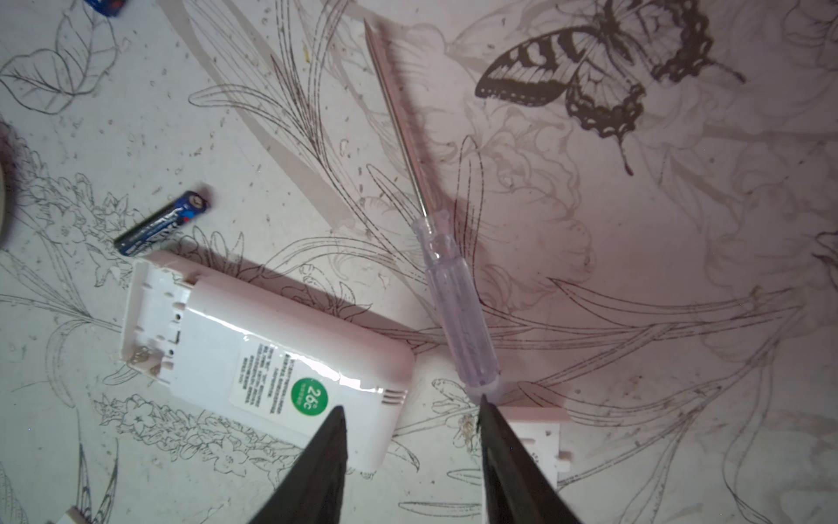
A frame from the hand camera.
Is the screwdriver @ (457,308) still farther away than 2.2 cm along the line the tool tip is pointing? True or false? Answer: True
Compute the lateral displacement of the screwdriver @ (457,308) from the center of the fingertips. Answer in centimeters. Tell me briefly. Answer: About 2.1 cm to the right, I think.
